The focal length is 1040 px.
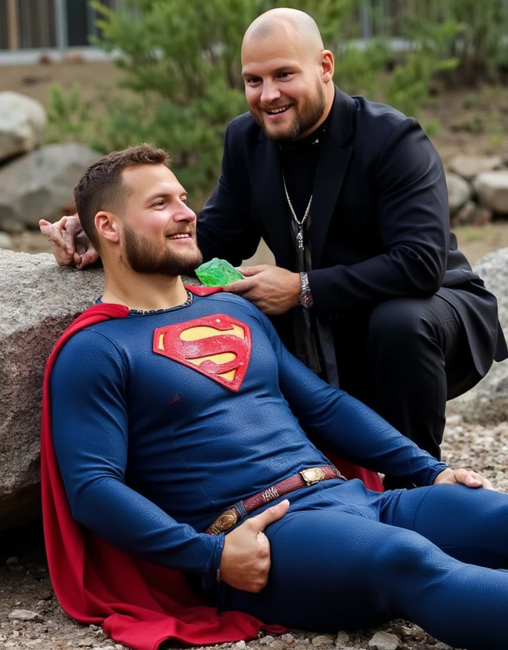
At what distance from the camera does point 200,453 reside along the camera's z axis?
2.83 metres

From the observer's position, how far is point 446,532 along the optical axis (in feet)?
8.99

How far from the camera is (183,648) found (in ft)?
8.79

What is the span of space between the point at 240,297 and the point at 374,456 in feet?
2.12

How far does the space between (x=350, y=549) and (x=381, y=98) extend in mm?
9502

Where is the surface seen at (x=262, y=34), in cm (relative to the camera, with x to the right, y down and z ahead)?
(3, -96, 342)

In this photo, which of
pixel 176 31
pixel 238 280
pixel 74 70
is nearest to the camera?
pixel 238 280

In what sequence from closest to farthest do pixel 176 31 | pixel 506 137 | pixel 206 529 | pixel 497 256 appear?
pixel 206 529, pixel 497 256, pixel 176 31, pixel 506 137

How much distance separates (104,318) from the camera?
2.91m

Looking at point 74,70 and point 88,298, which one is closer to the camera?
point 88,298

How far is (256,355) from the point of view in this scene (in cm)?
302

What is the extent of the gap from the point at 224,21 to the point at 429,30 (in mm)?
3661

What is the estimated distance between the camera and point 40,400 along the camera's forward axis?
3102 millimetres

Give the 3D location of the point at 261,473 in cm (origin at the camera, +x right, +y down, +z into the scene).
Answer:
(2, 40, 281)

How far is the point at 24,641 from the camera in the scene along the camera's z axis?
2.78 meters

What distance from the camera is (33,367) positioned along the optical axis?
3.08m

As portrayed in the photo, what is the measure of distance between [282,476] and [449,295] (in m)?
1.07

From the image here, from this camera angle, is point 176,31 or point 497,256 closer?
point 497,256

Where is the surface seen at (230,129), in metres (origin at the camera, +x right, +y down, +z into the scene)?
(-0.09, -0.72, 3.82)

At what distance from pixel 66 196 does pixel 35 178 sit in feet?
1.17

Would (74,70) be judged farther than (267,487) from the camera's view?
Yes

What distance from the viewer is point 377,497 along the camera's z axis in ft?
9.53

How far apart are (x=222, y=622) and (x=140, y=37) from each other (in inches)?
315
